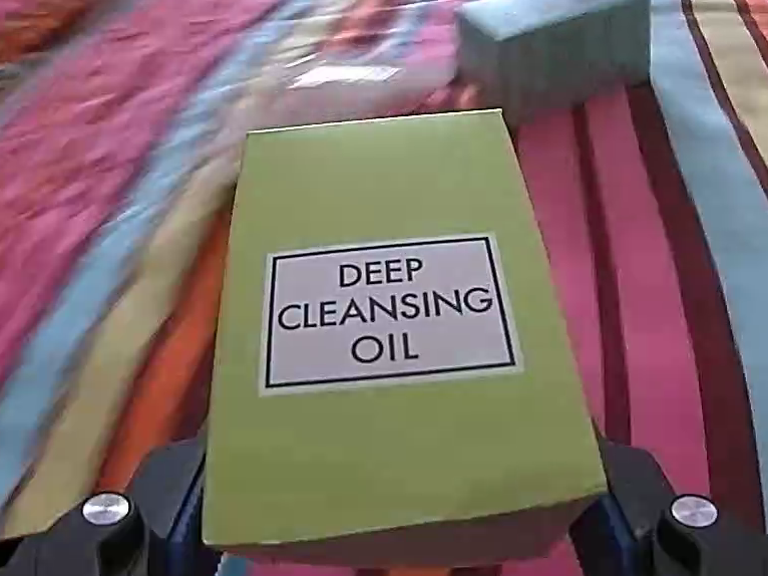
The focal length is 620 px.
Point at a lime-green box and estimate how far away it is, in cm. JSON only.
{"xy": [398, 400], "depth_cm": 8.8}
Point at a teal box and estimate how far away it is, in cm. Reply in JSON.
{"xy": [553, 42], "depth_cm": 25.7}
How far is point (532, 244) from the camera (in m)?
0.110
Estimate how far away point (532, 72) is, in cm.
26.3
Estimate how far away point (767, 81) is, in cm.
26.7
